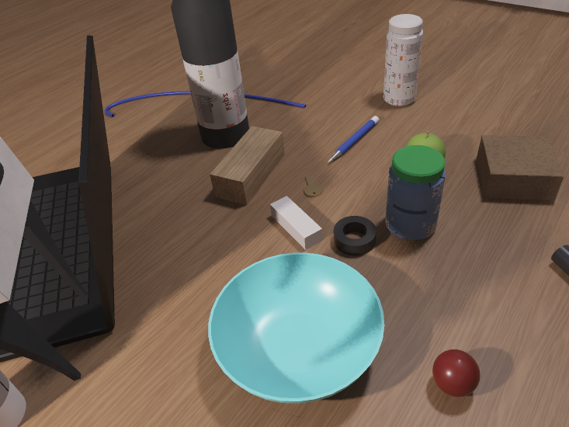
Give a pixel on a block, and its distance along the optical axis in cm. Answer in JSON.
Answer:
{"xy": [248, 165], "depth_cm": 74.7}

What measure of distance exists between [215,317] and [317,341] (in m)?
0.118

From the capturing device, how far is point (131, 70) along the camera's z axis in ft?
3.668

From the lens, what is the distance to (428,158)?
613 millimetres

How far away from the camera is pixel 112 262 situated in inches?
26.82

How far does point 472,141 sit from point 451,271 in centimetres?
29.2

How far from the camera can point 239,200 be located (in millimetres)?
750

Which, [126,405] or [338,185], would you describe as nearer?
[126,405]

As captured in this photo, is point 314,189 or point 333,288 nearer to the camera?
point 333,288

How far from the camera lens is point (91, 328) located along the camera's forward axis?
593 mm

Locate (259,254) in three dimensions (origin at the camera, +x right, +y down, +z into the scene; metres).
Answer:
(-0.033, 0.055, 0.674)

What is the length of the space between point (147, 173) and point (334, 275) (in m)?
0.396

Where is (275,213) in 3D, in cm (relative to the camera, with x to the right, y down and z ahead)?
(-1.2, -0.1, 70.8)

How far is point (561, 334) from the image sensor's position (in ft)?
1.801

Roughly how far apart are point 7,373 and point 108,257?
167 millimetres

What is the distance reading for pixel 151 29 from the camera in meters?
1.281

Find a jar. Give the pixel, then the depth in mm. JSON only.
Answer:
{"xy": [414, 192], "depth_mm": 607}

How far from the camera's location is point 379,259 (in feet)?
2.132
